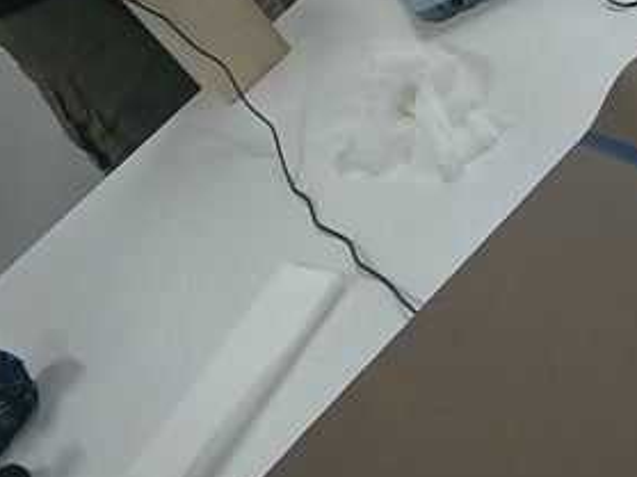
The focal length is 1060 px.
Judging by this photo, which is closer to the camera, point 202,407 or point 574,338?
point 574,338

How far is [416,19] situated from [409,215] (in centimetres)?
29.0

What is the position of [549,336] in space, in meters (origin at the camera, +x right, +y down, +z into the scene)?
(0.113, 0.049, 0.517)

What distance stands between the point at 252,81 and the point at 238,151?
0.371 feet

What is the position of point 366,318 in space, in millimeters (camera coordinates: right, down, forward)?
(35, 58, 781)

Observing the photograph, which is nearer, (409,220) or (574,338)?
(574,338)

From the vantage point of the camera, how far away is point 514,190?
779 millimetres

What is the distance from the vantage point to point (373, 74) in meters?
0.94

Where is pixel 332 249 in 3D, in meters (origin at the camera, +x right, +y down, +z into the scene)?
(0.011, 0.009, 0.864)

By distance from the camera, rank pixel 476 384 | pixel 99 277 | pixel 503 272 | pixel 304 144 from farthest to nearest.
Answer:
1. pixel 99 277
2. pixel 304 144
3. pixel 503 272
4. pixel 476 384

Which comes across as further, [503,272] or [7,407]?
[7,407]

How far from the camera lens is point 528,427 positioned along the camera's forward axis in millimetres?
489

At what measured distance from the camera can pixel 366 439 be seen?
1.801 ft

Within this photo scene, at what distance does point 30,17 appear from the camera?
1.44 meters

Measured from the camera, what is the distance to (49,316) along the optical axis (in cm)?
108.0

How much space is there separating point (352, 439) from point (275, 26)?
75.1cm

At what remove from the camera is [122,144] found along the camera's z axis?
5.050ft

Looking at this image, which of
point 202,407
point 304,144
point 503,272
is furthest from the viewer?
point 304,144

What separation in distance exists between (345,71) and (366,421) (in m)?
0.56

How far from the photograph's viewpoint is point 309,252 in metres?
0.88

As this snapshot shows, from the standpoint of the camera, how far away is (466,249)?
2.516ft

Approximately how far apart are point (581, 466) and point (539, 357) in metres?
0.07

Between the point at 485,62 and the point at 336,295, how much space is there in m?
0.26
